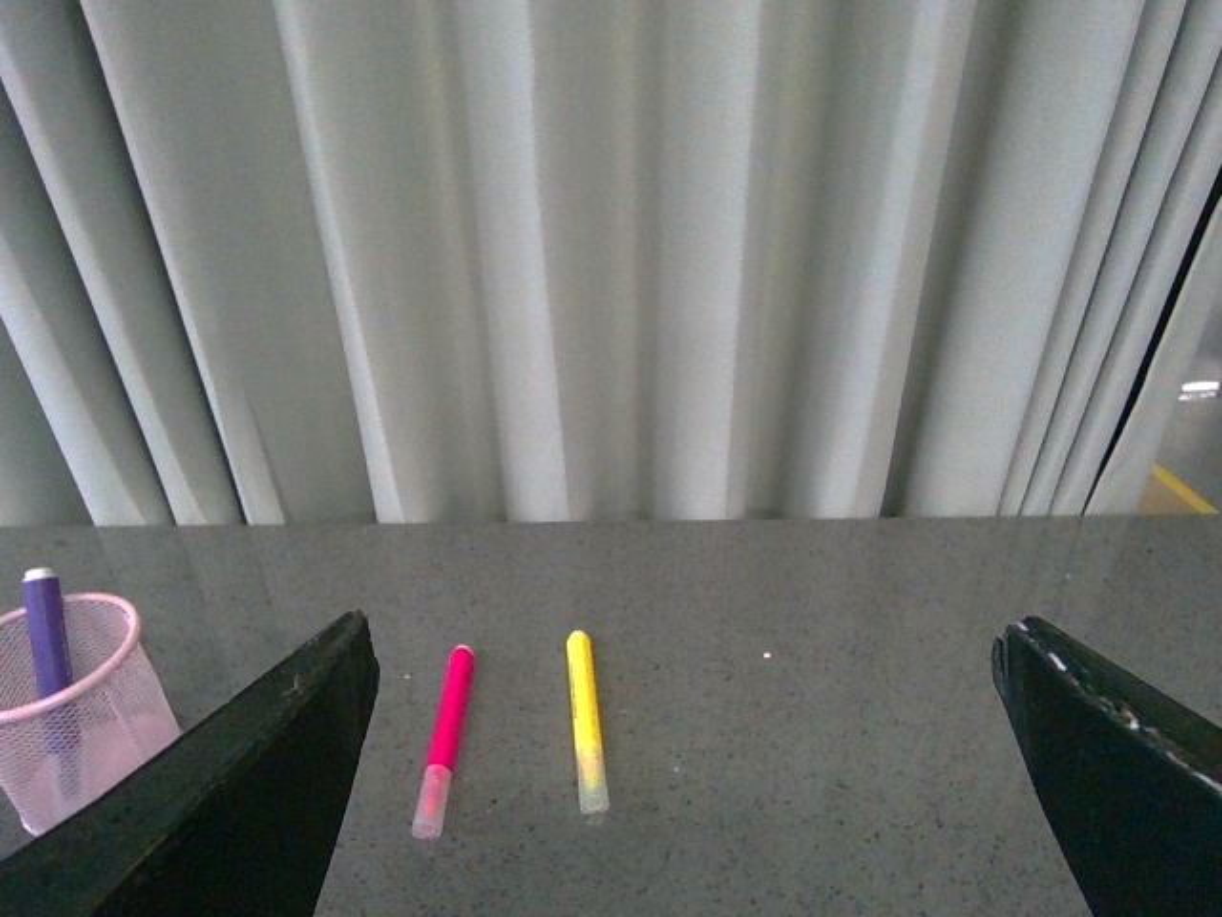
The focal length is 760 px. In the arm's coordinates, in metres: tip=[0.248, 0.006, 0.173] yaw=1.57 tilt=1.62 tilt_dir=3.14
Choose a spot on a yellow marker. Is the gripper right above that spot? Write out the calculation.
Yellow marker: pixel (587, 715)
Spot straight below the gripper: below the image
Offset right in the image ≈ -0.030 m
Offset up in the image ≈ 0.260 m
Image right, in the arm's axes = (cos(yaw), sin(yaw)) = (cos(1.57), sin(1.57)) = (0.001, 1.000)
Image up, in the arm's axes = (-sin(yaw), cos(yaw)) = (-1.000, 0.001)
Move = offset right × image right + offset up × image up = -0.030 × (0.001, 1.000) + 0.260 × (-1.000, 0.001) = (-0.260, -0.030) m
New position = tip + move = (0.248, 0.006) + (-0.260, -0.030) = (-0.012, -0.024) m
Distance to move = √((-0.260)² + (-0.030)²) = 0.262 m
Lined up (within 0.02 m)? 0.262 ≥ 0.02, so no
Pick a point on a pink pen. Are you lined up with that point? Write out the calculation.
Pink pen: pixel (447, 736)
Spot straight below the gripper: below the image
Offset right in the image ≈ -0.111 m
Offset up in the image ≈ 0.243 m
Image right, in the arm's axes = (cos(yaw), sin(yaw)) = (cos(1.57), sin(1.57)) = (0.001, 1.000)
Image up, in the arm's axes = (-sin(yaw), cos(yaw)) = (-1.000, 0.001)
Move = offset right × image right + offset up × image up = -0.111 × (0.001, 1.000) + 0.243 × (-1.000, 0.001) = (-0.243, -0.111) m
New position = tip + move = (0.248, 0.006) + (-0.243, -0.111) = (0.005, -0.105) m
Distance to move = √((-0.243)² + (-0.111)²) = 0.267 m
Lined up (within 0.02 m)? 0.267 ≥ 0.02, so no
